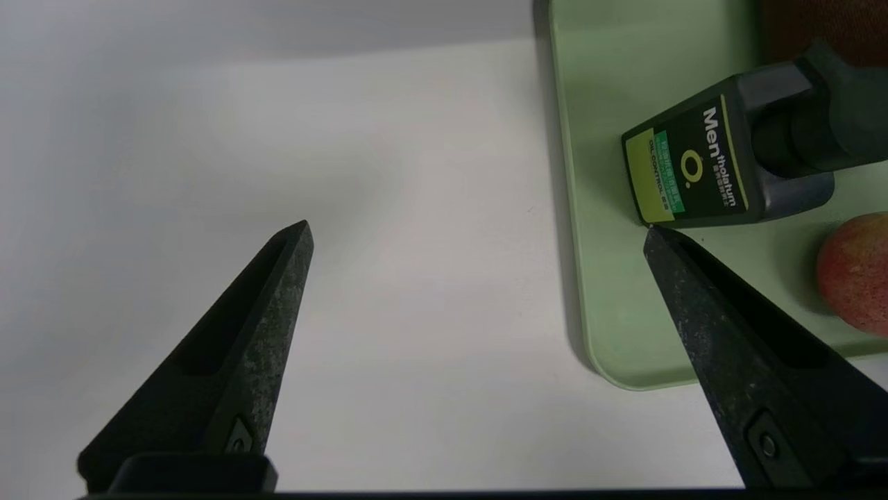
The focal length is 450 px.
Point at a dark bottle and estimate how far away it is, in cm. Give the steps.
Position in the image: (735, 157)
Endpoints: (736, 75), (792, 214)
Apparent size = √((792 − 736)² + (214 − 75)²) = 150 px
Physical size ≈ 6.2 cm
Depth = focal length × physical size ÷ apparent size = 450 × 6.2 ÷ 150 = 18.6 cm
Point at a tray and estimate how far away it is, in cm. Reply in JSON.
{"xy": [646, 51], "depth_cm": 28.5}
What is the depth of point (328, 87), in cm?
27.2
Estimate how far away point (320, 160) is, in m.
0.272
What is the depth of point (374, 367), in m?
0.273
